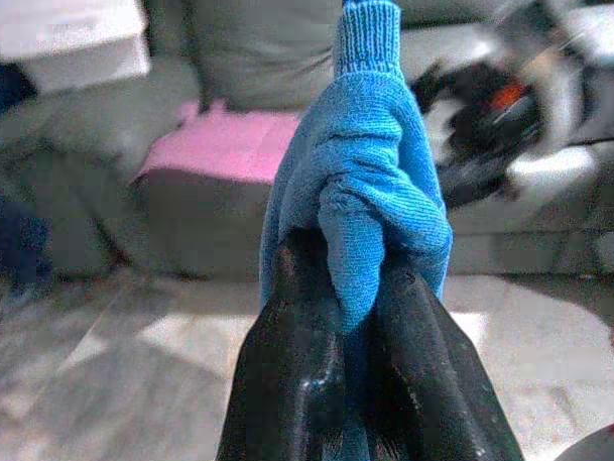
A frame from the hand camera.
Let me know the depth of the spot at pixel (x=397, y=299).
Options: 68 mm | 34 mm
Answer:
68 mm
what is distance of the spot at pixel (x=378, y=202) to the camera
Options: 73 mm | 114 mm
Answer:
73 mm
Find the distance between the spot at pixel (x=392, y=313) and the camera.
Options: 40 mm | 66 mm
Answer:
66 mm
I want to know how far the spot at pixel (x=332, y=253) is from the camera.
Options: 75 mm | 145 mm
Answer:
75 mm
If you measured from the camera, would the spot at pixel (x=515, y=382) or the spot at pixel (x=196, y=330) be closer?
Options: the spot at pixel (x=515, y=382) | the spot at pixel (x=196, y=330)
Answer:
the spot at pixel (x=515, y=382)
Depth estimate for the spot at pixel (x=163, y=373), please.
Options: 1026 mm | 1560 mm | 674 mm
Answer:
1026 mm
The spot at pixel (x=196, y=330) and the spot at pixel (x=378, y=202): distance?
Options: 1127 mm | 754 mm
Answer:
1127 mm
